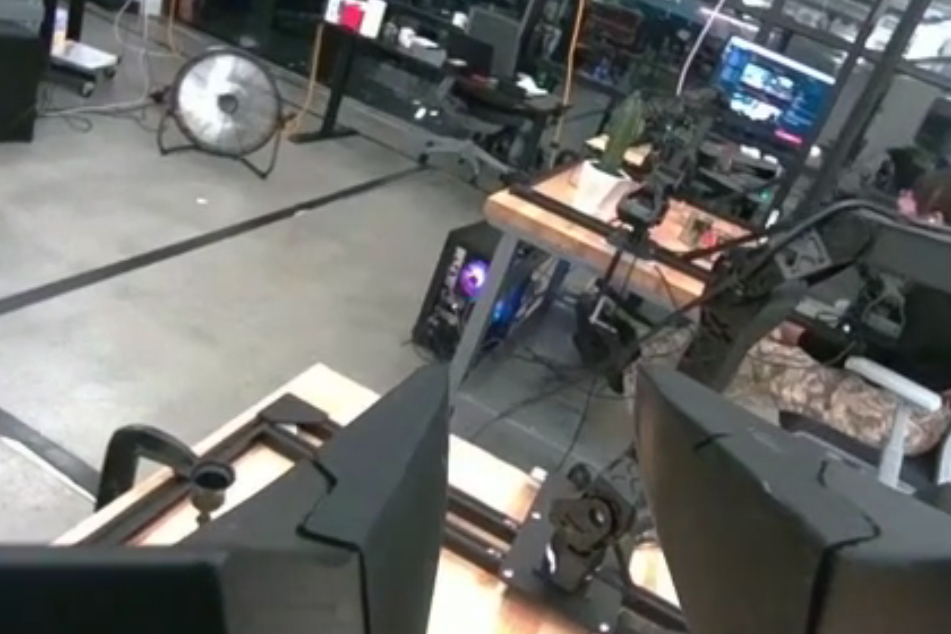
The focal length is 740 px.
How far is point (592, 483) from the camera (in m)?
0.73
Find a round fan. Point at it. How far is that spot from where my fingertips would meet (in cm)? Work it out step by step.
Where the fingertips would meet: at (548, 406), depth: about 11.0 cm
Round fan: at (227, 107), depth: about 397.2 cm
Forward = object depth - fingertip depth = 397.2 - 11.0 = 386.2 cm
Right of the fingertips: about -138.3 cm
Down from the fingertips: about -94.6 cm
Distance = sqrt(forward^2 + right^2 + down^2) = sqrt(386.2^2 + (-138.3)^2 + (-94.6)^2) = 421.0 cm
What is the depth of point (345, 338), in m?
2.86
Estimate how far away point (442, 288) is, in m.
2.79
